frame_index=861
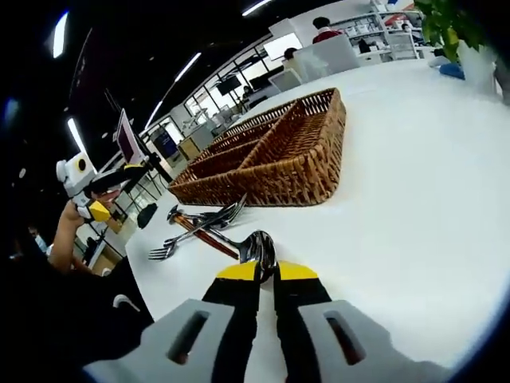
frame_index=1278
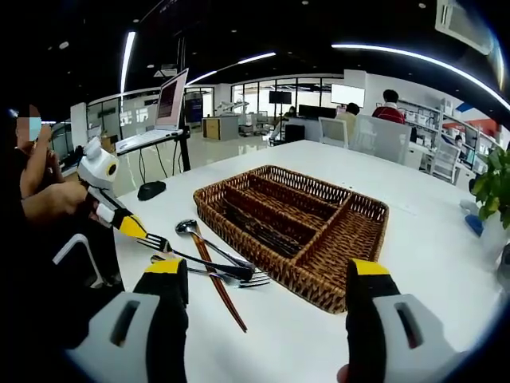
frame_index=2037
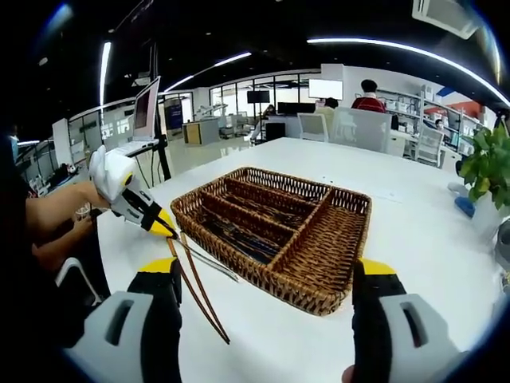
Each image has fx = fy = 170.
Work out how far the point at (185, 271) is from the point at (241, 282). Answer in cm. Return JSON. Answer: {"result_cm": 9.4}
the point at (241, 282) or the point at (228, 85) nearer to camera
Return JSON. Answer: {"result": "point at (241, 282)"}
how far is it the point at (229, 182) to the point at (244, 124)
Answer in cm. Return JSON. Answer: {"result_cm": 507.6}
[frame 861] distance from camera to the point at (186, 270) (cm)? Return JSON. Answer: {"result_cm": 20.5}
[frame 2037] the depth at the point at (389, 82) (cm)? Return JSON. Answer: {"result_cm": 287.6}
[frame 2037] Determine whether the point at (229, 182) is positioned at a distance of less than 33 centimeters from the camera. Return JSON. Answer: {"result": false}
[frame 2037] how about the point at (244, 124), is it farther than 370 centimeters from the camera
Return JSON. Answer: {"result": true}
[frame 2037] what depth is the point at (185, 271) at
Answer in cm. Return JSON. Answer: {"result_cm": 22.3}
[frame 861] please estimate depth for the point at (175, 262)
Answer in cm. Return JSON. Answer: {"result_cm": 21.3}
